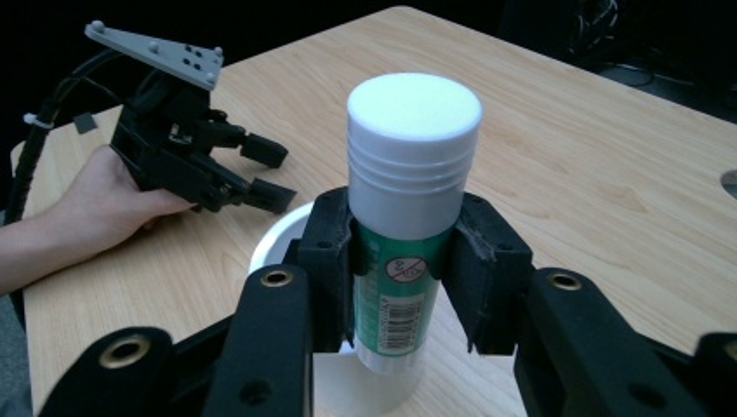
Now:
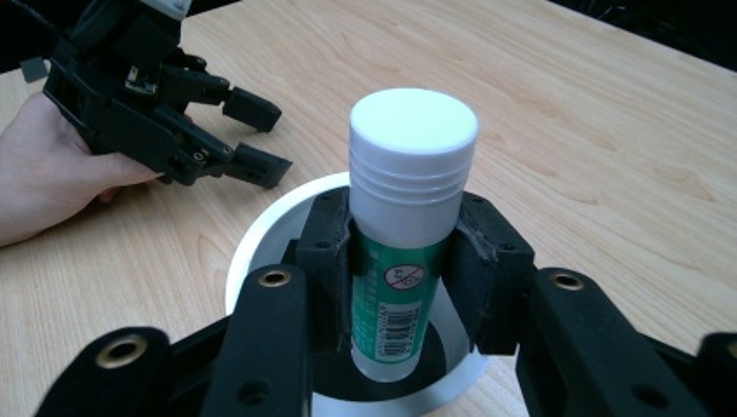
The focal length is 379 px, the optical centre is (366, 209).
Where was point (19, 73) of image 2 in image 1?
[73, 127]
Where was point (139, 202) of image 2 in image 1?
[174, 228]
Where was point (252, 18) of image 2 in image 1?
[263, 71]
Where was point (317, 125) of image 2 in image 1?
[318, 161]
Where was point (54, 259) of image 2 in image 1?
[109, 275]
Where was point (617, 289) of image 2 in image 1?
hidden
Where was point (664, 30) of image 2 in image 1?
[653, 56]
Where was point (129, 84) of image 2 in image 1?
[172, 137]
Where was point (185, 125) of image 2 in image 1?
[212, 166]
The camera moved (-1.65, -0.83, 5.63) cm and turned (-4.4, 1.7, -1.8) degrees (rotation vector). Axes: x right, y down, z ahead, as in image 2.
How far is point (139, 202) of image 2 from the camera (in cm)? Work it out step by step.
In image 1: (174, 228)
Lens distortion: small
With the camera's turn undone = (174, 228) rotated by (4.4, -1.7, 1.8) degrees = (160, 193)
Parallax in x = 160 - 139 = 21 px
Pixels from centre = 160 - 366 = -206 px
Depth = (focal length · move right - pixels from centre · move ahead) / parallax = (379 · (-1.65) - (-206) · 5.63) / 21 = (-625.35 - (-1159.78)) / 21 = 534.43 / 21 = 25.4 cm
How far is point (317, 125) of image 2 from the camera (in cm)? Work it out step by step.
In image 1: (318, 161)
Lens distortion: small
With the camera's turn undone = (318, 161) rotated by (4.4, -1.7, 1.8) degrees = (308, 129)
Parallax in x = 308 - 317 = -9 px, too small to triangulate
Depth ≈ 31.3 cm
